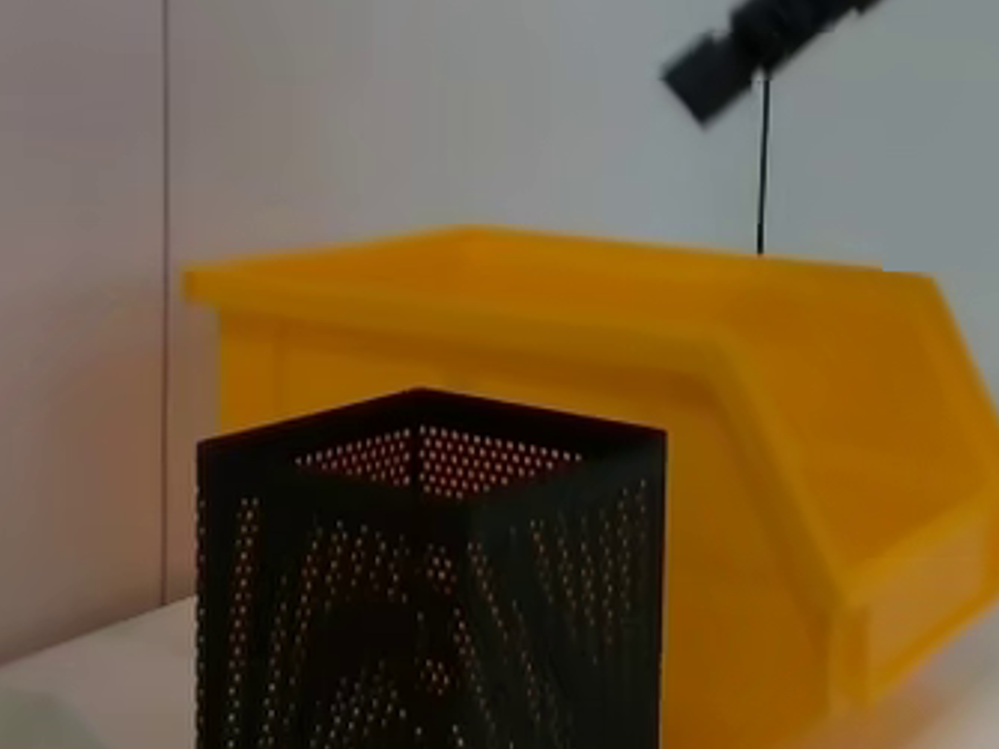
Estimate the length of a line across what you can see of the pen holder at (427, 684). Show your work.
Actual size ≈ 9.6 cm
Edge pixels: (198, 665), (660, 665)
Size in pixels = 660 - 198 = 462 px
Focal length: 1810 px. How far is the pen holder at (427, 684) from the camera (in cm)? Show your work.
Depth = focal length · actual size / size in pixels = 1810 · 9.6 / 462 = 37.6 cm
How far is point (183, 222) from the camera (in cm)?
60.2
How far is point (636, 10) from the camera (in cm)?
81.9
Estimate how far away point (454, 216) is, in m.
0.72
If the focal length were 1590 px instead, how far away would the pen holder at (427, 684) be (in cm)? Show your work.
Depth = focal length · actual size / size in pixels = 1590 · 9.6 / 462 = 33.0 cm
